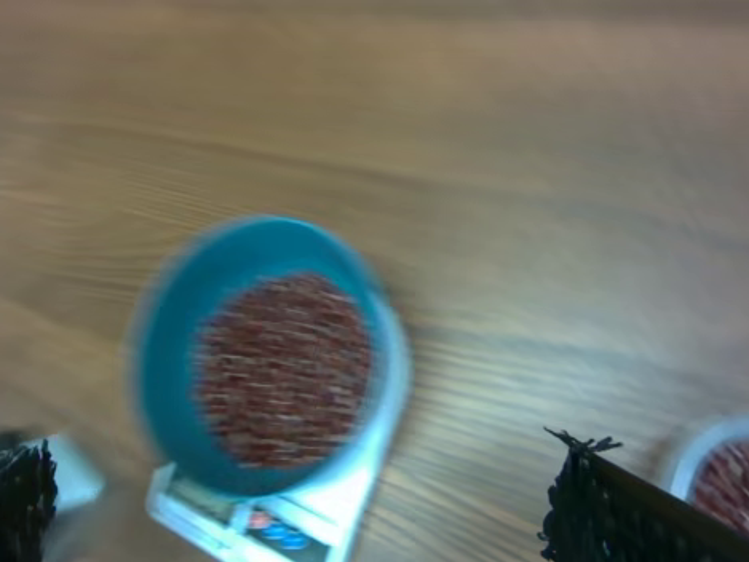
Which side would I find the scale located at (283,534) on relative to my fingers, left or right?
left
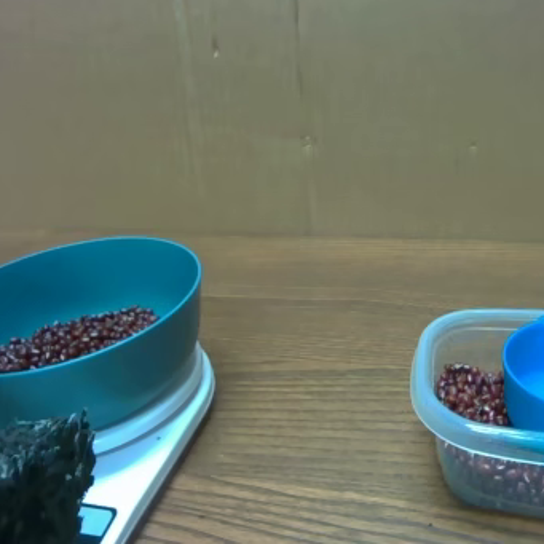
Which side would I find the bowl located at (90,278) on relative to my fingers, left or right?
left
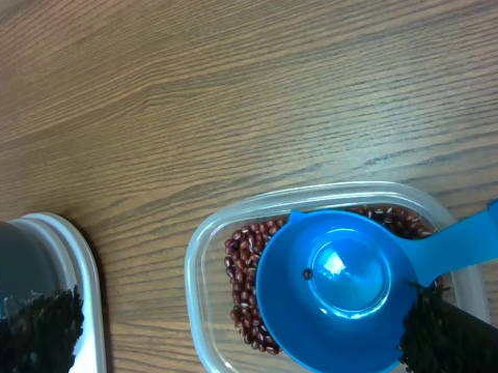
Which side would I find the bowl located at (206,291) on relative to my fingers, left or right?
left
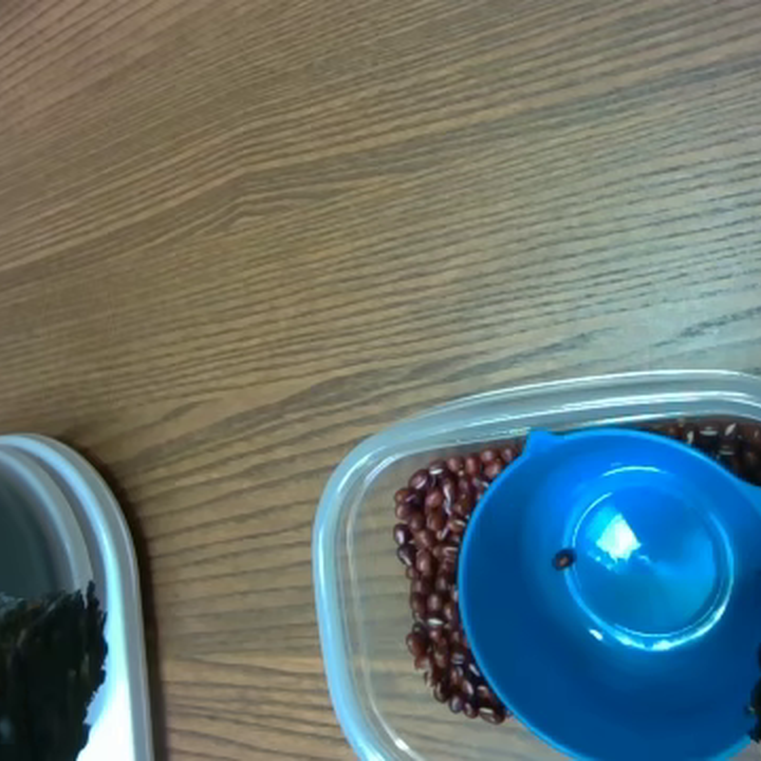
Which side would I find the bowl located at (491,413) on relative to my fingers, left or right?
right
